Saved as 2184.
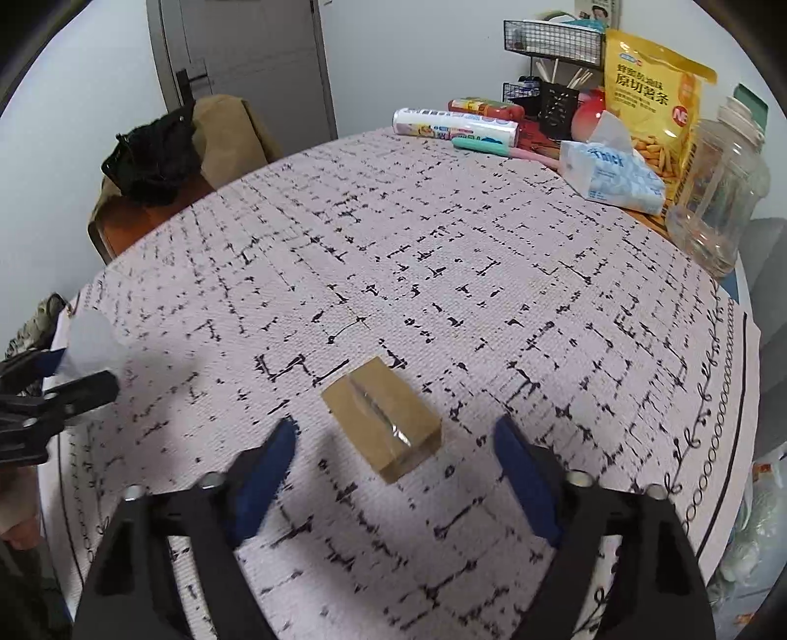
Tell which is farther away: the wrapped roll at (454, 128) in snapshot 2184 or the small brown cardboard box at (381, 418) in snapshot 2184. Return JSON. {"estimate": "wrapped roll"}
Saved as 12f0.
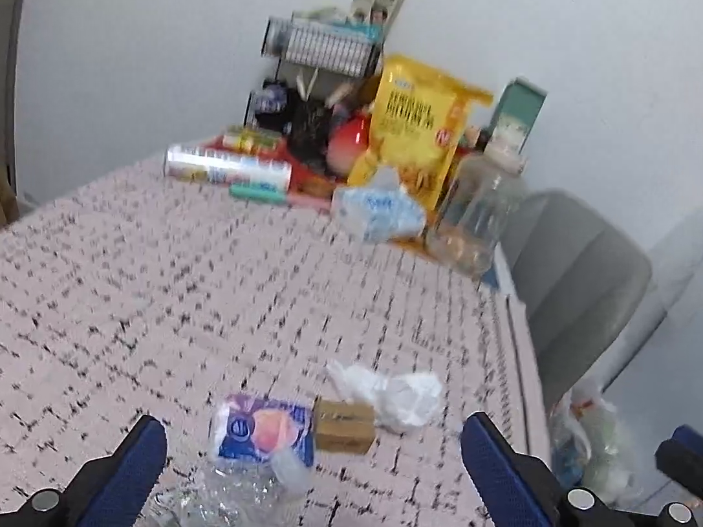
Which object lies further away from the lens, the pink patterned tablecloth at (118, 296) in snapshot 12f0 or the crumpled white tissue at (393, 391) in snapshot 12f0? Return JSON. {"estimate": "pink patterned tablecloth"}
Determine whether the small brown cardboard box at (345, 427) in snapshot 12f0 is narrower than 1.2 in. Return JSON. {"estimate": false}
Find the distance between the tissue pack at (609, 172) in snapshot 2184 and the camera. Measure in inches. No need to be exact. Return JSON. {"estimate_in": 9}
